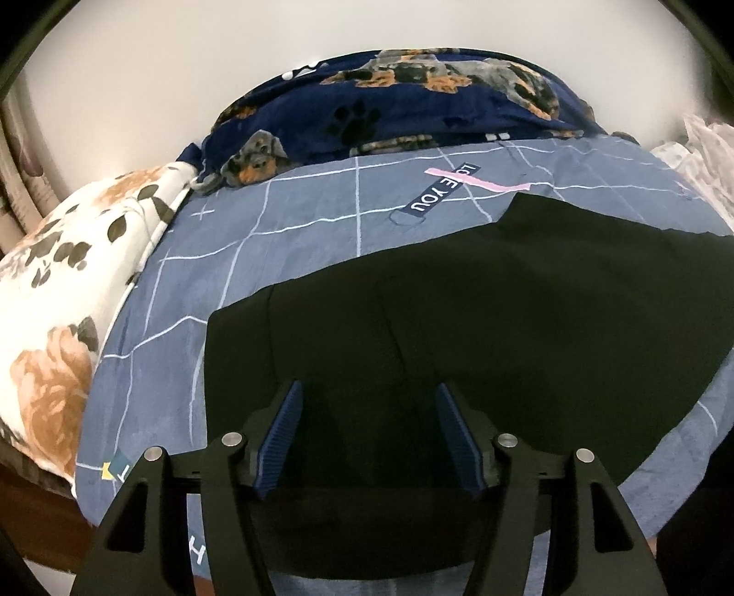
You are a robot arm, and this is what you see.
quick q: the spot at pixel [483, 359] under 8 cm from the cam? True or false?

False.

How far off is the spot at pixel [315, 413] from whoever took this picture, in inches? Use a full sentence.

The depth of the spot at pixel [315, 413] is 4.7 in.

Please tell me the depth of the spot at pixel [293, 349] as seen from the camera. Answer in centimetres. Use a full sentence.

The camera sees the spot at pixel [293, 349] at a depth of 14.2 cm.

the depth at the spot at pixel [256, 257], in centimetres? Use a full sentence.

The z-distance from the camera to the spot at pixel [256, 257] is 25.7 cm.

